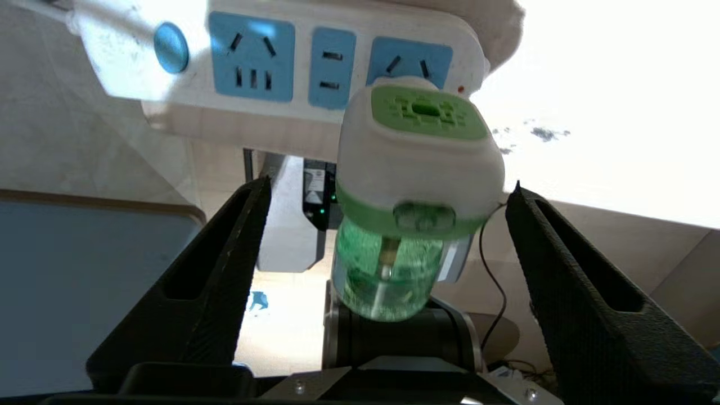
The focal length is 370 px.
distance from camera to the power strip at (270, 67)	15.1cm.
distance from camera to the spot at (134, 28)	14.2cm.
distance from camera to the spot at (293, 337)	176.2cm.
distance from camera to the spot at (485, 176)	10.0cm.
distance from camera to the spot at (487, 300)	148.6cm.
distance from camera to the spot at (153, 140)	107.0cm.
